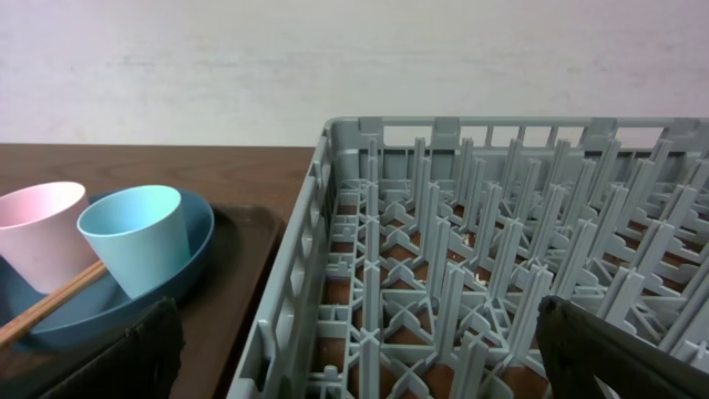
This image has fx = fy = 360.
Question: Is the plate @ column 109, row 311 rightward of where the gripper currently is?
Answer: No.

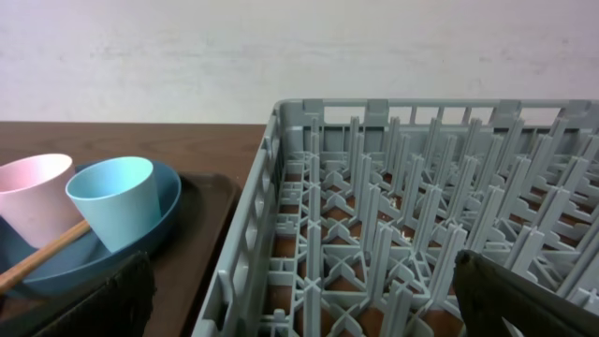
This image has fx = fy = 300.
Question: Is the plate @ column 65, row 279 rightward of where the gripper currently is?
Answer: No.

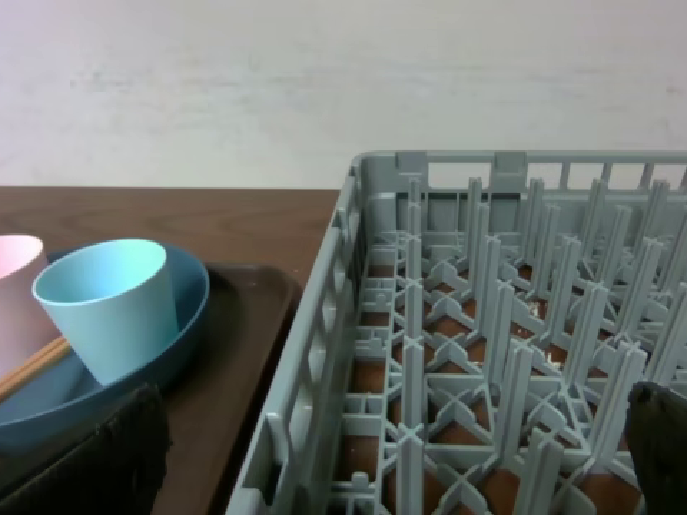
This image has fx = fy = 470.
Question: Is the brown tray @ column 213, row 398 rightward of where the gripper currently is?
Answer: No.

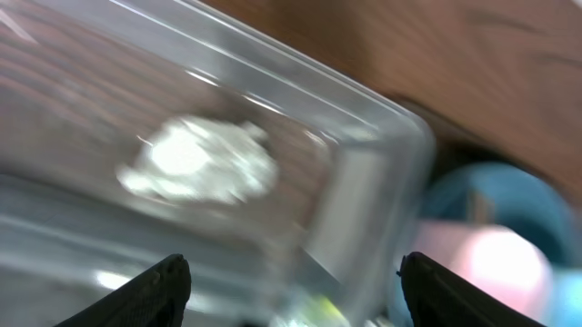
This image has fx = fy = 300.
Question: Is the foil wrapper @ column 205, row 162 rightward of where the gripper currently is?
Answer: No.

